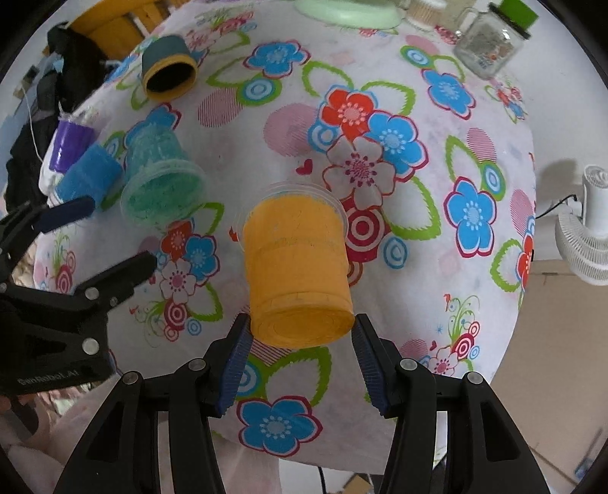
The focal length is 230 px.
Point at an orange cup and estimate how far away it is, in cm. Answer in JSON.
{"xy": [298, 266], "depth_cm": 10.3}
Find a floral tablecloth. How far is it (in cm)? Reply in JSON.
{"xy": [474, 125], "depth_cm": 19.6}
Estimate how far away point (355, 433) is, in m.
0.190
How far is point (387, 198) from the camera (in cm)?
19.5
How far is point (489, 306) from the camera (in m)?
0.191
